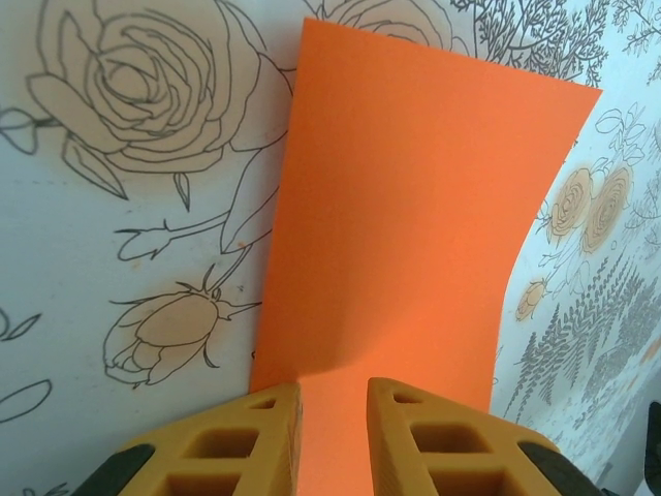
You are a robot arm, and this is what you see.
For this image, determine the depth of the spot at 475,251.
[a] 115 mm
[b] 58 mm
[a] 115 mm
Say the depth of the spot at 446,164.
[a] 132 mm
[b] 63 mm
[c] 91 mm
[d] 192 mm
[c] 91 mm
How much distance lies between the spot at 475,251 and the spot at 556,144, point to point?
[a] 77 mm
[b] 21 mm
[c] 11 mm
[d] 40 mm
[d] 40 mm
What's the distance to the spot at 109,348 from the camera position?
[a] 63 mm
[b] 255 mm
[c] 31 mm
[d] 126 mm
[a] 63 mm
